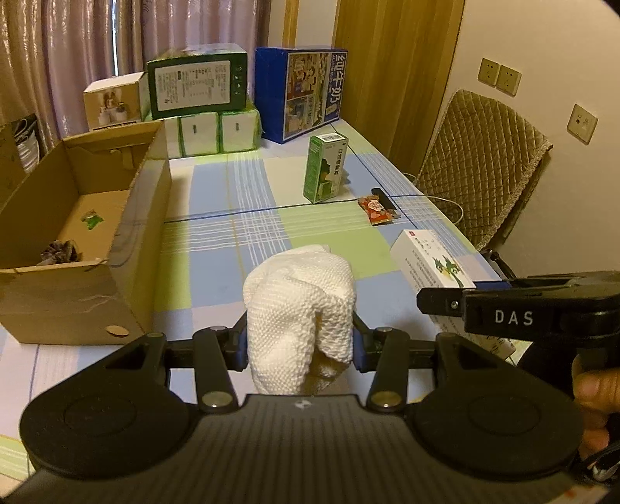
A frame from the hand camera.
1. Between pixel 509,275 and pixel 218,359, which is nearer the lens? Tell me briefly.
Pixel 218,359, I think.
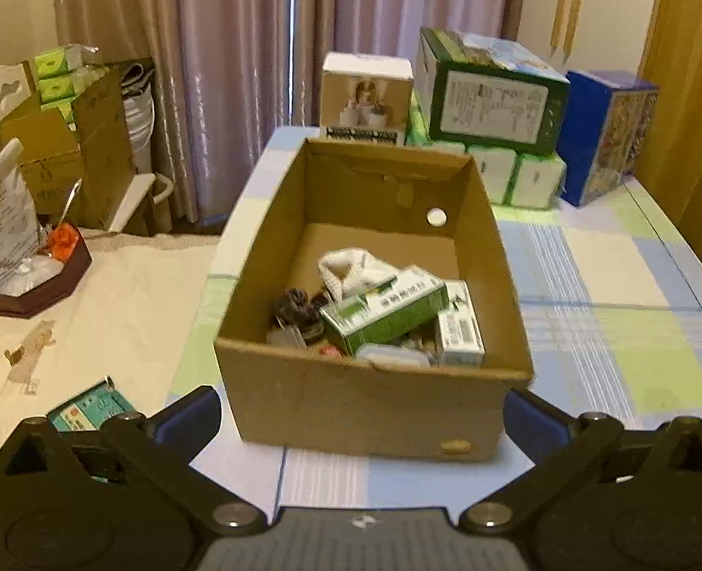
2. Between pixel 563,204 and pixel 260,92, which is nearer the lens? Tell me briefly.
Pixel 563,204, I think.
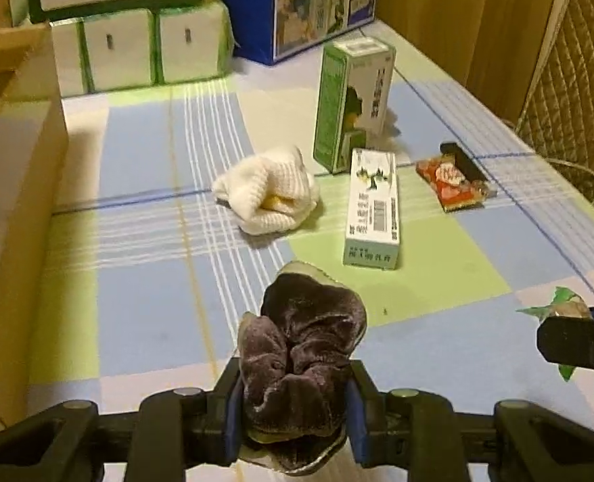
3. Between pixel 430,255 and pixel 340,392, which is nearer the lens? Tell me briefly.
Pixel 340,392, I think.
